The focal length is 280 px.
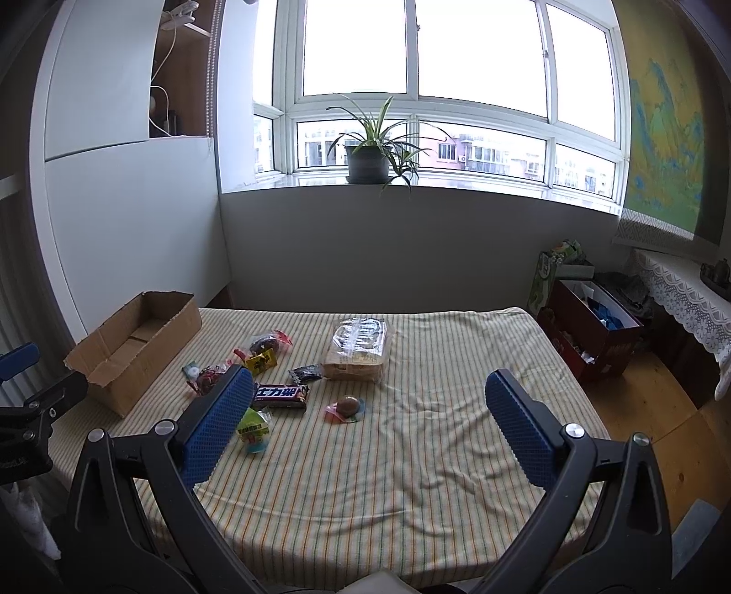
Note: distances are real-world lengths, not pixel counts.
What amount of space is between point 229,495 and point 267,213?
0.806m

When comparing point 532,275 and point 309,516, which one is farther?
point 532,275

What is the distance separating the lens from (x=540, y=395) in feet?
0.991

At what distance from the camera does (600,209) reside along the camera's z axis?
0.752 m

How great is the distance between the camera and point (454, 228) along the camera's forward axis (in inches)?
32.96

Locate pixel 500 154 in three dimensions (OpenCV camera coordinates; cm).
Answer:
(78.6, -78.6, 138.5)

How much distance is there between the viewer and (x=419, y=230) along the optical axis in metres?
0.848

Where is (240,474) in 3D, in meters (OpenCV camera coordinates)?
(-0.131, 0.192, 0.223)

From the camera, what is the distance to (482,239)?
84.7 cm

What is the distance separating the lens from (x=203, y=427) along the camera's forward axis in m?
0.067

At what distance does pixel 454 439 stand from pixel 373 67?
1.674 meters

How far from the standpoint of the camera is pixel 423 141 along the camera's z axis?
4.545 ft

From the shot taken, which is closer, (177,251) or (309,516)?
(309,516)

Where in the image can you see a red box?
(608,340)

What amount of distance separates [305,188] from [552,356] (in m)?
0.769

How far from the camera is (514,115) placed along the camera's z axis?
1.247 m

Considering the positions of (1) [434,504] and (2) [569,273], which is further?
(2) [569,273]

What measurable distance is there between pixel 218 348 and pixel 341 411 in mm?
240

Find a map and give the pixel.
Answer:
[665,132]

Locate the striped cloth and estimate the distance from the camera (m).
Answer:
(411, 457), 0.250 m

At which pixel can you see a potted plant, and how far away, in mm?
[368,155], 764 mm
